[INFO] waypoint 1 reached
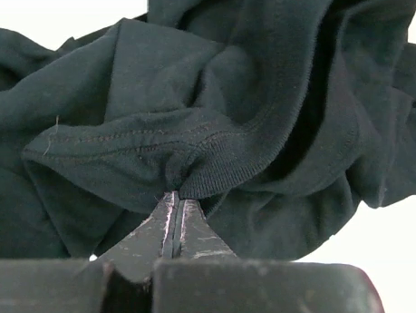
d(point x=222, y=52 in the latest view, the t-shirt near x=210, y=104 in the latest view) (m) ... 0.03
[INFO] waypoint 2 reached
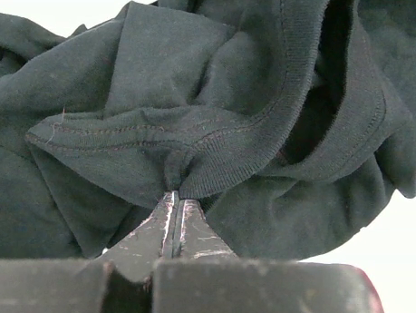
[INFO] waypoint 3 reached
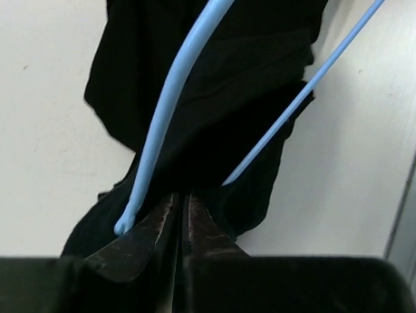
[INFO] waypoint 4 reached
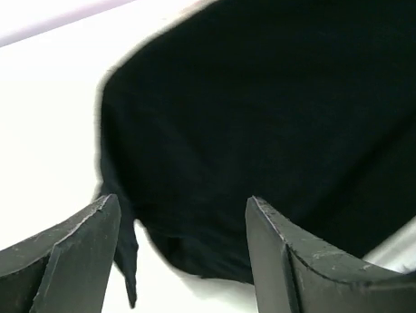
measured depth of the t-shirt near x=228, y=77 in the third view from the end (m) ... 0.15
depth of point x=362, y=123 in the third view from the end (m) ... 0.15
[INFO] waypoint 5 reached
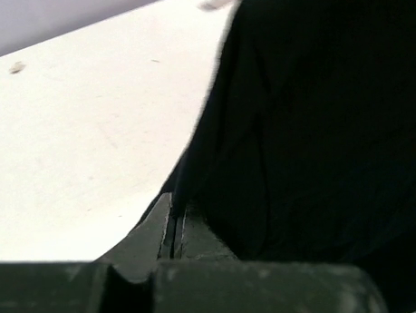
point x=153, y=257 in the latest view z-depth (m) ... 0.08
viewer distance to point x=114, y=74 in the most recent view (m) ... 0.65
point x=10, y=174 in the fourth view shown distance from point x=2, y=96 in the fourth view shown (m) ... 0.17
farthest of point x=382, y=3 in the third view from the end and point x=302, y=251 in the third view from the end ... point x=302, y=251 in the third view from the end
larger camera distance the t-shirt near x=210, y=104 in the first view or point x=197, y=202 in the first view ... t-shirt near x=210, y=104 in the first view
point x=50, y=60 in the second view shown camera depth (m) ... 0.16
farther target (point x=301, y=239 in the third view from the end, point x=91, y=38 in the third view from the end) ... point x=91, y=38 in the third view from the end
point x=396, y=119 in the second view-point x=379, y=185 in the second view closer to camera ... point x=396, y=119 in the second view
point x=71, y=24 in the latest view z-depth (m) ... 0.72
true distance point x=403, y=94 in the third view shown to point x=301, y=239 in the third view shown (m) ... 0.19
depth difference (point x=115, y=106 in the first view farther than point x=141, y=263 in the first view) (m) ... 0.08
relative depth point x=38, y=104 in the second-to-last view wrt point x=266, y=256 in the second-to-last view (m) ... 0.51
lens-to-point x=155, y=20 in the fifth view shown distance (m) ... 0.73
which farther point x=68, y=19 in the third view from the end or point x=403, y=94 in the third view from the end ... point x=68, y=19 in the third view from the end
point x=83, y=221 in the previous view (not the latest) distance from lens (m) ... 0.11
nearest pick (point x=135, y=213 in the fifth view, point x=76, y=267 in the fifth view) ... point x=76, y=267 in the fifth view
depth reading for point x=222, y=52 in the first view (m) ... 0.17
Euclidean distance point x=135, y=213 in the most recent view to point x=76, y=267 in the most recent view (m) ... 0.47
